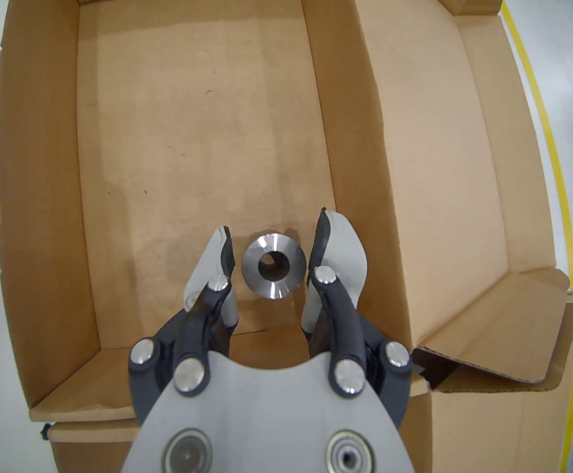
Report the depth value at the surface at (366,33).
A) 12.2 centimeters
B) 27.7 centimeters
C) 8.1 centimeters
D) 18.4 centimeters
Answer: A
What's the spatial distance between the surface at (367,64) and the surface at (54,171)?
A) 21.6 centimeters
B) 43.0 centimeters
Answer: A
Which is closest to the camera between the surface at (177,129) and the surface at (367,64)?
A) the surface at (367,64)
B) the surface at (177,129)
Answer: A
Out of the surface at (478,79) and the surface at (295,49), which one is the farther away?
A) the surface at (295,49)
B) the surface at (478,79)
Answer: B
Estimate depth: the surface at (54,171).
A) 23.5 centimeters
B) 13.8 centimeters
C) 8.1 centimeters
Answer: B
